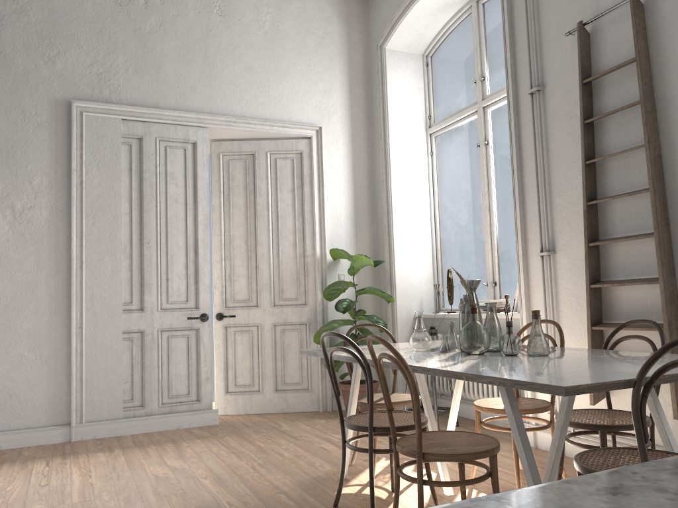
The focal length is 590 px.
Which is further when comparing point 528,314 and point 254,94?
point 254,94

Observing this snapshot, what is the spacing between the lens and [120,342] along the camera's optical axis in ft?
16.9

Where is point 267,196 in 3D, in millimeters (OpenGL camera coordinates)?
(-741, 643, -6058)

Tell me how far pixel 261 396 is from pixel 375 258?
1.85m

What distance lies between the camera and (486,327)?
303 centimetres

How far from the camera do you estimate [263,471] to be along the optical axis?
3.79m

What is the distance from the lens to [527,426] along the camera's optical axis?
423 cm

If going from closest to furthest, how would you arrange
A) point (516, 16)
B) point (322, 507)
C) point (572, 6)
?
point (322, 507), point (572, 6), point (516, 16)

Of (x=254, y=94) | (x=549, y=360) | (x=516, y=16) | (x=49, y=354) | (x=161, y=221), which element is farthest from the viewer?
(x=254, y=94)

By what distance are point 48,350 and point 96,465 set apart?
1314 millimetres

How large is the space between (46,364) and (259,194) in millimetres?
2522

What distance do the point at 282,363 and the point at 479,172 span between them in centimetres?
269

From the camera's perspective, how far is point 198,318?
540 cm

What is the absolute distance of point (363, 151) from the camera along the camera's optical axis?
6358 millimetres

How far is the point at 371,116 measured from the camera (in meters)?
6.43

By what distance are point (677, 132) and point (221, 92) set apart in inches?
159

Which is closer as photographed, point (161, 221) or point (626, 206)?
point (626, 206)

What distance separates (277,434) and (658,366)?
336 centimetres

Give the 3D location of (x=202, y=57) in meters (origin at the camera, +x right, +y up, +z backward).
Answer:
(-1.32, 1.95, -5.70)

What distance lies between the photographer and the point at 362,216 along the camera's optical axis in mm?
6280

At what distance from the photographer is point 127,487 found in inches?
139

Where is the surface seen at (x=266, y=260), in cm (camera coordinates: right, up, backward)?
(-74, -2, -600)

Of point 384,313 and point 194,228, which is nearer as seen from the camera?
point 194,228
